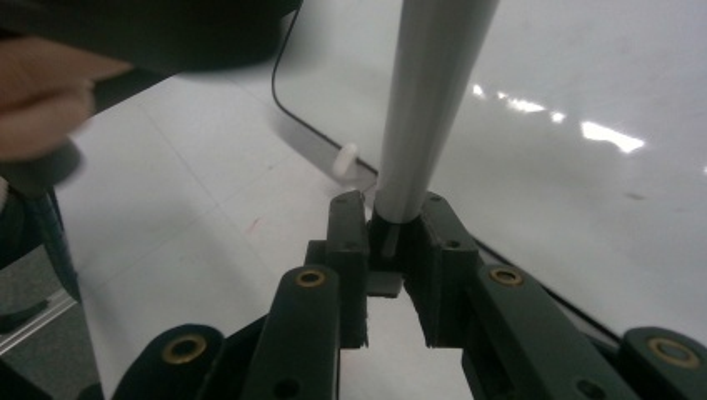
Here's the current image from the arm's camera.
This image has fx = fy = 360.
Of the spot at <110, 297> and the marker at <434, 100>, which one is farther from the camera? spot at <110, 297>
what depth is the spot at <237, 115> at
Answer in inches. 13.8
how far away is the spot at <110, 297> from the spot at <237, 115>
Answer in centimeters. 19.0
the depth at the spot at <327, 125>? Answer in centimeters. 24.7
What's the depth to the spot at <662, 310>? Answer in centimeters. 12.5
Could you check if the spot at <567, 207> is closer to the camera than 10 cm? No.
